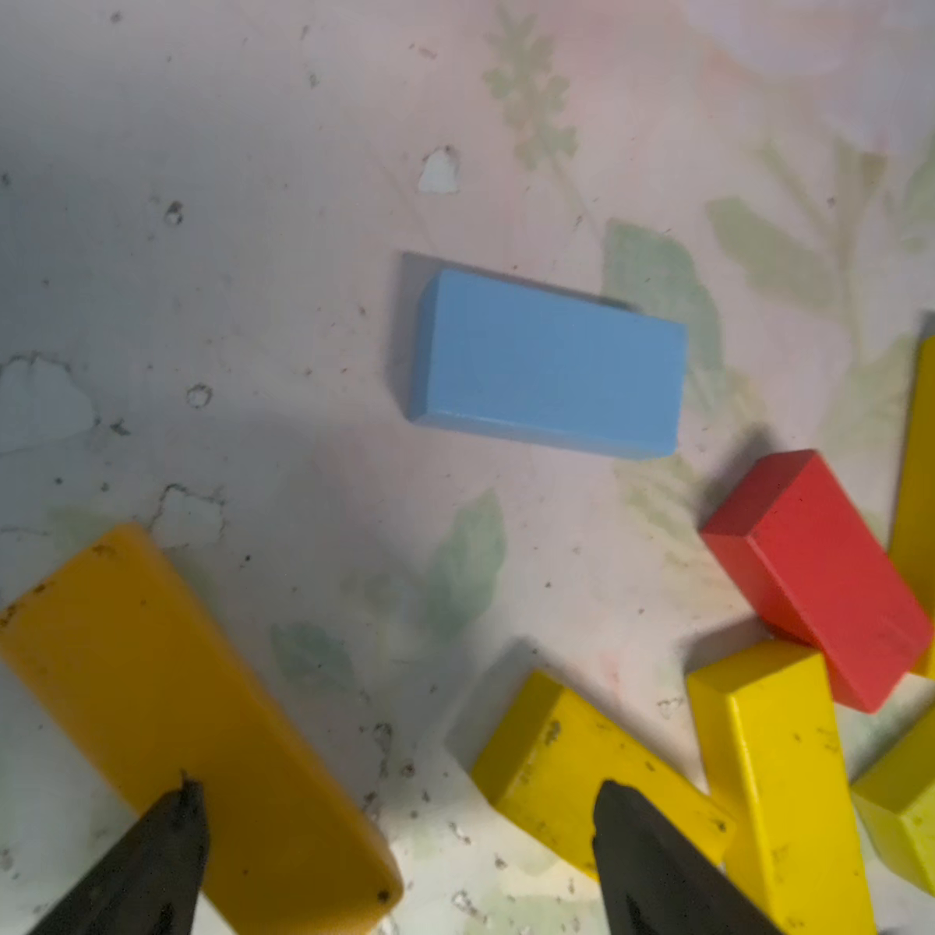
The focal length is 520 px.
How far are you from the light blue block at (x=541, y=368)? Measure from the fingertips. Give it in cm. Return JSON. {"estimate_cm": 8.1}
